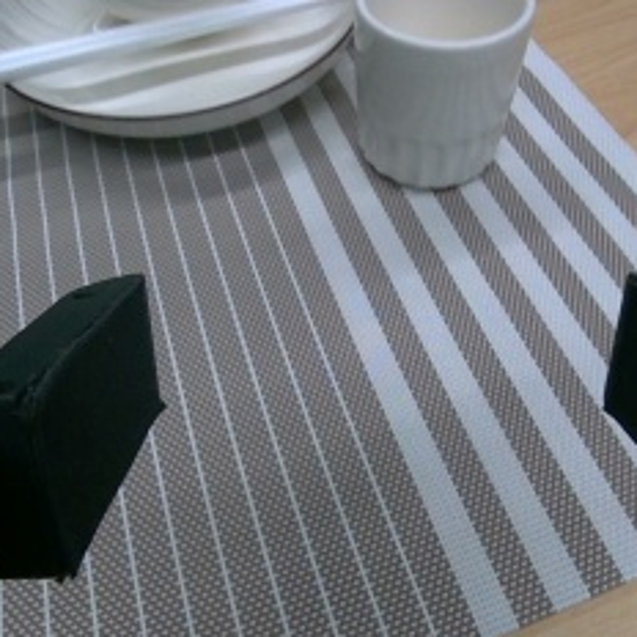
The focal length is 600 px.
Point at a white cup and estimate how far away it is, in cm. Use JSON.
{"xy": [437, 83], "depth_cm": 20.8}
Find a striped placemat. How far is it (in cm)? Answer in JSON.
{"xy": [341, 413], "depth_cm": 20.4}
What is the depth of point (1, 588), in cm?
17.6
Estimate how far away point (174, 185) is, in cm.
26.2
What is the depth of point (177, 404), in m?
0.21
